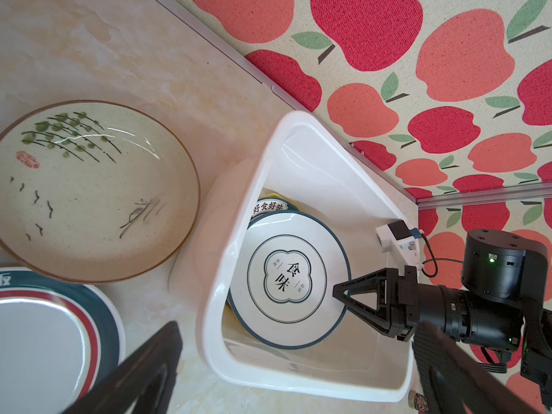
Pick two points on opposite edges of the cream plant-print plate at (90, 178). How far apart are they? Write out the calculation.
Actual span: about 17.1 cm
Opposite edges: (85, 282), (93, 101)
Span in pixels = sqrt((93 - 85)^2 + (282 - 101)^2) = 181 px
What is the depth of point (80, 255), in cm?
24.3
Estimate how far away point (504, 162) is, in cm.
65.3
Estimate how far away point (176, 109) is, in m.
0.34
